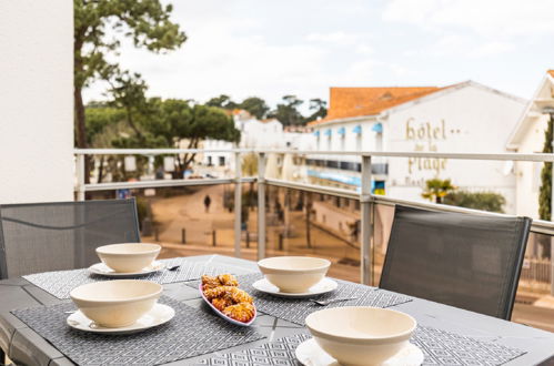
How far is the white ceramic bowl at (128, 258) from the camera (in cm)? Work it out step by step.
Endpoints: (95, 251), (160, 251)
Actual size ≈ 15.9 cm
Size in the image = 160 − 95 = 65 px
Focal length ≈ 560 px
Distance = focal length × actual size / size in the image = 560 × 15.9 / 65 = 137.0 cm
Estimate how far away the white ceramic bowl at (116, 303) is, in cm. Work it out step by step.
Endpoints: (69, 295), (163, 289)
Actual size ≈ 15.4 cm
Size in the image = √((163 − 69)² + (295 − 289)²) = 94 px
Distance = focal length × actual size / size in the image = 560 × 15.4 / 94 = 91.7 cm
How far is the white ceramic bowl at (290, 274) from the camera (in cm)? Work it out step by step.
Endpoints: (257, 265), (330, 265)
Actual size ≈ 15.1 cm
Size in the image = 330 − 257 = 73 px
Distance = focal length × actual size / size in the image = 560 × 15.1 / 73 = 115.8 cm
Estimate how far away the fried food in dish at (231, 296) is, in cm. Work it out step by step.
Endpoints: (206, 274), (248, 325)
Actual size ≈ 12.2 cm
Size in the image = √((248 − 206)² + (325 − 274)²) = 66 px
Distance = focal length × actual size / size in the image = 560 × 12.2 / 66 = 103.5 cm
